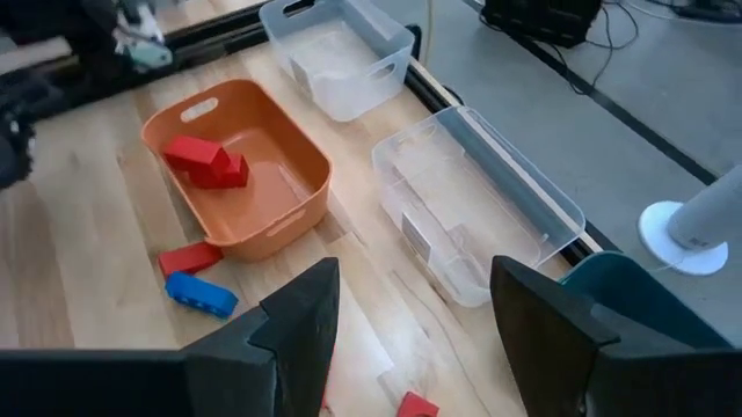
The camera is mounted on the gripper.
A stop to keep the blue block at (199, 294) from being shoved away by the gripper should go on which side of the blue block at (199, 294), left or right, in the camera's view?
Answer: left
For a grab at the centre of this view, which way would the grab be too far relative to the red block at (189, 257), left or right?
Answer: right
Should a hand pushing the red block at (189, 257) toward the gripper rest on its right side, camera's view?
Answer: no
